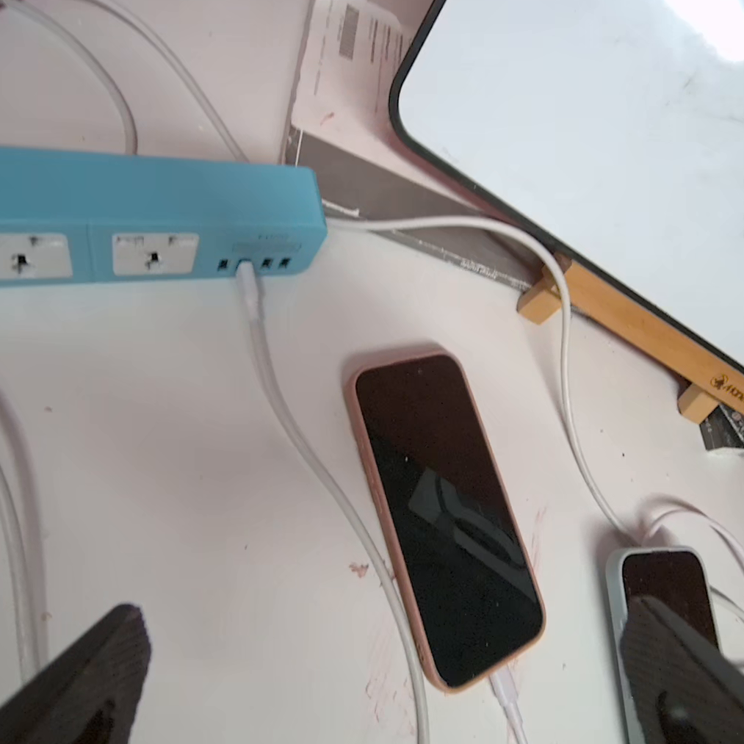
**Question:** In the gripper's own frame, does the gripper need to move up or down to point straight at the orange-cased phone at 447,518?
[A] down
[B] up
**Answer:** [A] down

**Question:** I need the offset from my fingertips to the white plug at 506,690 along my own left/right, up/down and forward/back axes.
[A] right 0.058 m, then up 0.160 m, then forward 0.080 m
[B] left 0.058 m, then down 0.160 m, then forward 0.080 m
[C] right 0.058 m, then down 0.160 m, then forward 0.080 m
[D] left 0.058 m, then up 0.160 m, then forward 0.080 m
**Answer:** [C] right 0.058 m, then down 0.160 m, then forward 0.080 m

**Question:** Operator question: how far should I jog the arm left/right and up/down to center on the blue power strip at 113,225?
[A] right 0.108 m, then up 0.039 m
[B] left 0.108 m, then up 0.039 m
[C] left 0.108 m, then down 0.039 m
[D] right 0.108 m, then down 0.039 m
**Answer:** [B] left 0.108 m, then up 0.039 m

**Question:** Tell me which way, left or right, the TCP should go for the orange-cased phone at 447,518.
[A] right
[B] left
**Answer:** [A] right

